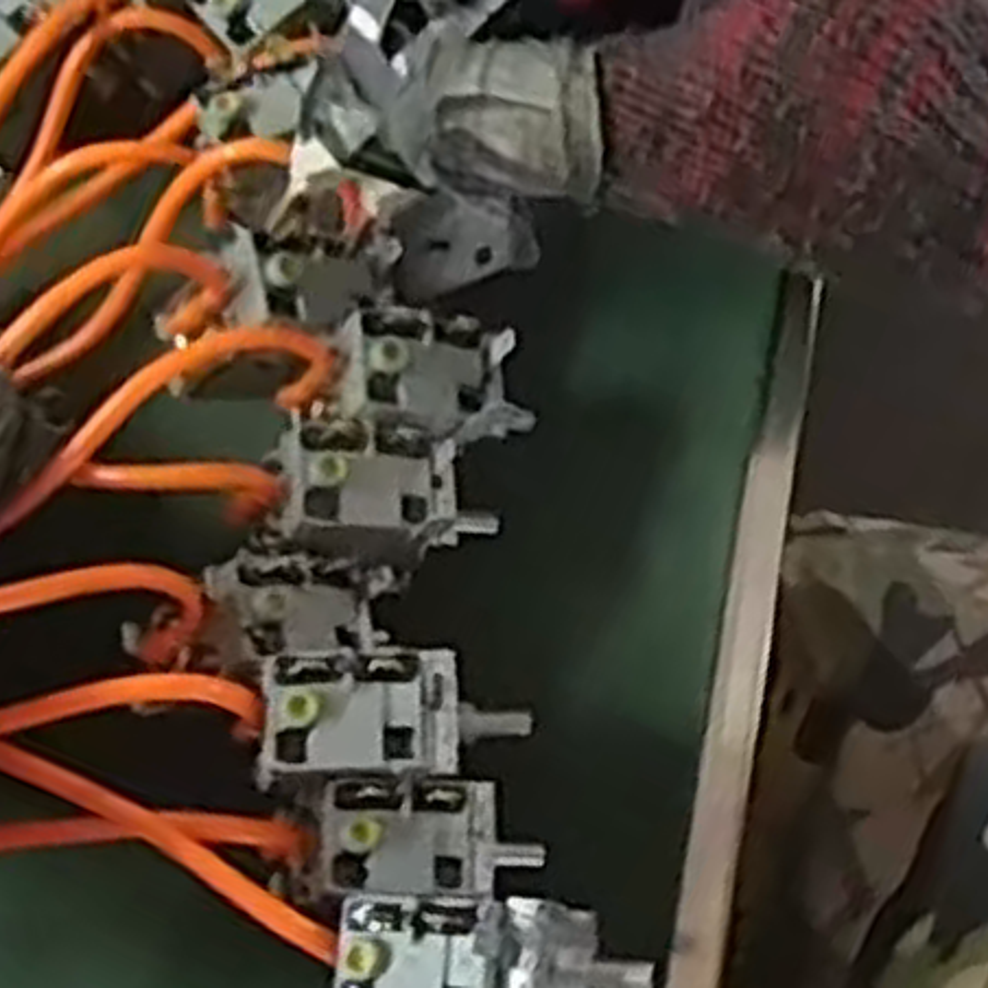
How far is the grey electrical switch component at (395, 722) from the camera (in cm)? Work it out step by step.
Edges: (261, 730), (533, 720)
Physical span ~ 5.5 cm
Span in the image = sqrt((533 - 261)**2 + (730 - 720)**2) = 272 px
Focal length ~ 1540 px
Distance from the camera = focal length * physical span / span in the image = 1540 * 5.5 / 272 = 31.1 cm
